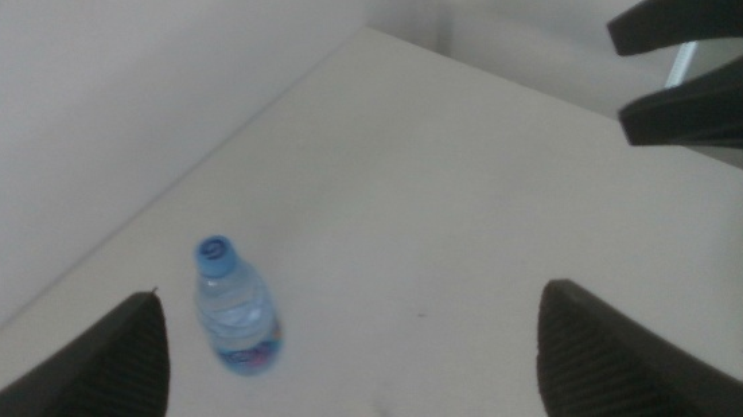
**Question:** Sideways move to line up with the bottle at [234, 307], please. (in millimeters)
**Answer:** 84 millimeters to the left.

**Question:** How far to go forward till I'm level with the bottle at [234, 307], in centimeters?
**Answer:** 33.0 centimeters forward.

